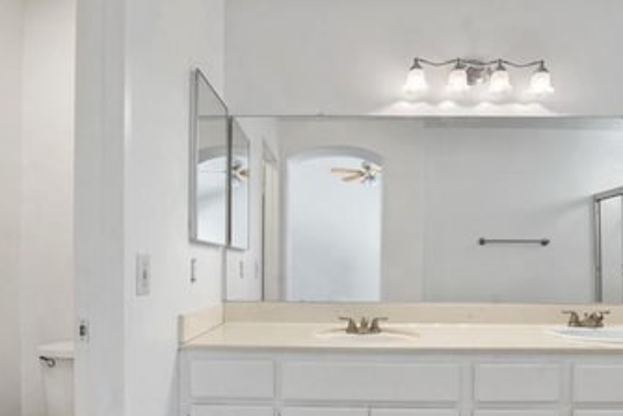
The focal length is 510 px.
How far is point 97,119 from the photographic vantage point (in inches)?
53.9

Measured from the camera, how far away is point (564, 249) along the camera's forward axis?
235 centimetres

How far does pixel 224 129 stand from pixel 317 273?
0.80 m

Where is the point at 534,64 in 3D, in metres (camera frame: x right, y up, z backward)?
(1.08, 0.68, -2.49)

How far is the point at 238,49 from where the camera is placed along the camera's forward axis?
8.42 feet

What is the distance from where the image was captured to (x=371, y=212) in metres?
2.44

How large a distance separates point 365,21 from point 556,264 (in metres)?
1.49

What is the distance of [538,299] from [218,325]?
59.3 inches

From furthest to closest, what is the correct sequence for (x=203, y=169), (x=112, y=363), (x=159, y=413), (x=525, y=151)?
(x=525, y=151) → (x=203, y=169) → (x=159, y=413) → (x=112, y=363)

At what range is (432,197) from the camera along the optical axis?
244cm

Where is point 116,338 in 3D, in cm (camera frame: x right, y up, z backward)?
(-51, -35, -132)

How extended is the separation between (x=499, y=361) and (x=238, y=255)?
1.25 metres

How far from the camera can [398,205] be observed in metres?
2.44

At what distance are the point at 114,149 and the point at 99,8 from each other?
37cm

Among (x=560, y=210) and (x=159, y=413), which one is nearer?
(x=159, y=413)

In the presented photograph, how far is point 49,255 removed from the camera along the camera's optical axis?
8.12 feet

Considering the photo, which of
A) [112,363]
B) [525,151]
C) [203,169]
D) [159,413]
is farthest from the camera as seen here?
[525,151]

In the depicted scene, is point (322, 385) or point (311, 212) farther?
point (311, 212)

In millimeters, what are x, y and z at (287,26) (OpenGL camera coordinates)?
(-111, 862, -2570)

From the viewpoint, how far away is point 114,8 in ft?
4.63

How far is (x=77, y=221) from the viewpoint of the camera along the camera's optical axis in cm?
134

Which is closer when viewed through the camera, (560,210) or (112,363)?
(112,363)

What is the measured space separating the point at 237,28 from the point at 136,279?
156 cm
